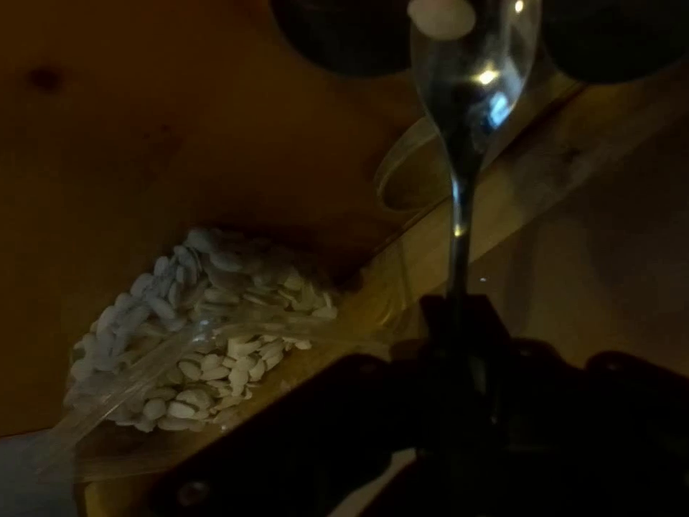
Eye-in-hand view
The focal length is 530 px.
Question: Estimate the real-world distance between pixel x=380, y=126 and pixel x=555, y=192.
Answer: 9.1 cm

Question: What's the depth of pixel x=377, y=292 in this frame?
Answer: 32.9 cm

Question: Work out whether pixel x=633, y=187 or pixel x=506, y=79 is the more distant one.
Answer: pixel x=633, y=187

Question: camera to pixel x=555, y=192 distance pls
Answer: 25.1 cm

Question: Distance between pixel x=377, y=292 and pixel x=24, y=469 please
Answer: 30.5 cm

Question: camera to pixel x=380, y=126 longer than camera to pixel x=24, y=469? Write 1 for yes and 0 for no.
Answer: 0

Question: Let me know whether pixel x=102, y=157 is farther from the camera than 8.7 cm. Write 1 for yes and 0 for no.
Answer: 1

